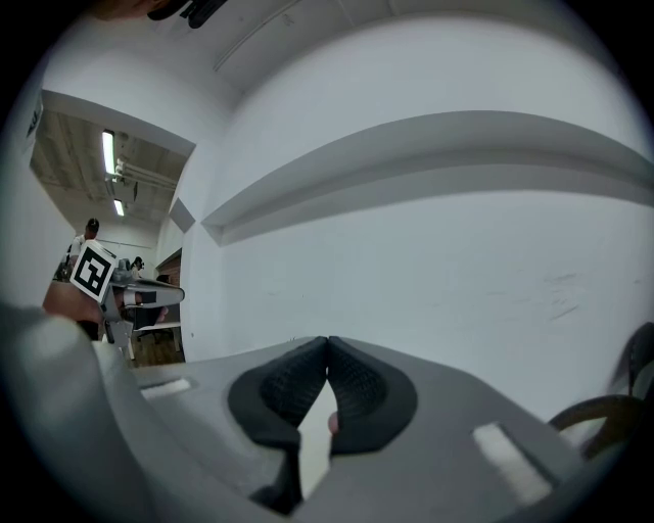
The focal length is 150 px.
Operator: Depth of the ledge near (x=429, y=154) from the viewer?
a: 9 in
b: 16 in
Robot: b: 16 in
Operator: Checking: how far is the surface at (x=234, y=287) from my camera right now?
a: 32 in
b: 20 in
c: 13 in
d: 8 in
Robot: a: 32 in
Operator: What's the distance from my viewpoint to the surface at (x=312, y=131)?
a: 17 in
b: 8 in
Robot: a: 17 in
Operator: Report the depth value at the surface at (x=330, y=131).
a: 2 in
b: 7 in
c: 15 in
d: 4 in
Robot: c: 15 in
